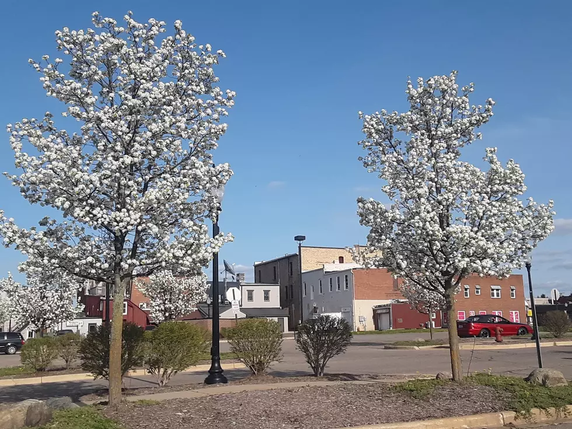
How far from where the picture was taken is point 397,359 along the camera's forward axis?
69.1 feet

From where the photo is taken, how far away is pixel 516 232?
10594 millimetres

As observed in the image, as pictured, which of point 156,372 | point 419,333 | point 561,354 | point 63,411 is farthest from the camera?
point 419,333

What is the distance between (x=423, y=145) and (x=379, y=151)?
3.86 ft

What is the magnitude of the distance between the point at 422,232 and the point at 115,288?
5448mm

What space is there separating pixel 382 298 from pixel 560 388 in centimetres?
4968

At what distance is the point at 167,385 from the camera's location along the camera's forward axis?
1368 centimetres

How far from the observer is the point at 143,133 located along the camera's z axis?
9055mm

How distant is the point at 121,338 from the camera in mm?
9094

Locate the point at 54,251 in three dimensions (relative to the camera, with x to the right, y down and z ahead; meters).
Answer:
(-3.65, 0.58, 8.84)

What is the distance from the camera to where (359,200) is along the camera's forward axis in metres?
11.7

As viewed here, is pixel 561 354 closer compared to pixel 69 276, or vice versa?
pixel 69 276

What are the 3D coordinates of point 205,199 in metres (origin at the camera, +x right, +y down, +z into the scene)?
(-1.39, -0.25, 9.73)

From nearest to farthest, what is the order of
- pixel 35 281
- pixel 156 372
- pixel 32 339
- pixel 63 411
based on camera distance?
1. pixel 63 411
2. pixel 156 372
3. pixel 32 339
4. pixel 35 281

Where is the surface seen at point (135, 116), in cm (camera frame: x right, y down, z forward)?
(-246, -160, 915)

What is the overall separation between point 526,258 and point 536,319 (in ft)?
10.7

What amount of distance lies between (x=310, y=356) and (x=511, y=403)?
592 centimetres

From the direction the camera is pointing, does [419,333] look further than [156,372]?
Yes

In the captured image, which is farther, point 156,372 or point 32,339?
point 32,339

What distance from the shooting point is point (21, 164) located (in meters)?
8.62

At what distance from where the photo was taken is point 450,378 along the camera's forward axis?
1112cm

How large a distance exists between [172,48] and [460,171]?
5.79 metres

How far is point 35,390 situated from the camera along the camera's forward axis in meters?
15.0
